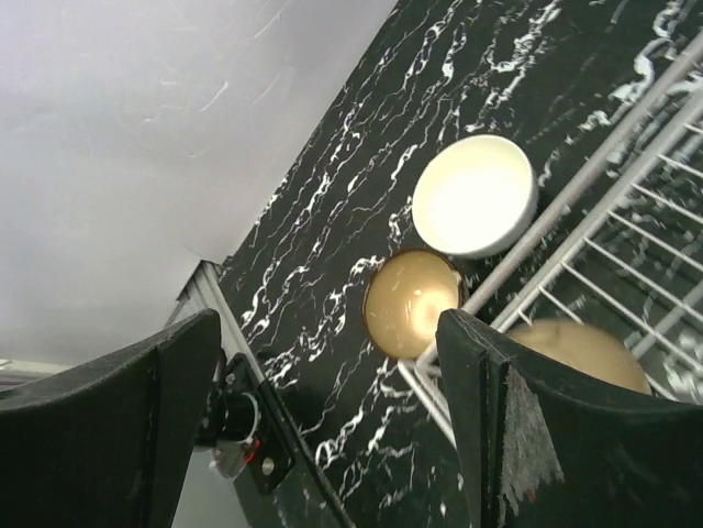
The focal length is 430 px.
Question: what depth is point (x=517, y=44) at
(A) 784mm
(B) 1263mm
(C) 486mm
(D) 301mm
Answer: (C) 486mm

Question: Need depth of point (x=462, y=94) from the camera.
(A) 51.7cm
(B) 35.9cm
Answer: (A) 51.7cm

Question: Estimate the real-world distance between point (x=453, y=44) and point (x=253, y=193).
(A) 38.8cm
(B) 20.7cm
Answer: (A) 38.8cm

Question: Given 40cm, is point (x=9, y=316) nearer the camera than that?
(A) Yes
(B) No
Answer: (B) No

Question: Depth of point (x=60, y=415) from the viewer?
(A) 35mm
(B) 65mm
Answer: (B) 65mm

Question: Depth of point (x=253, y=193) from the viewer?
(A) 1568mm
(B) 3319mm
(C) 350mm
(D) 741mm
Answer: (D) 741mm

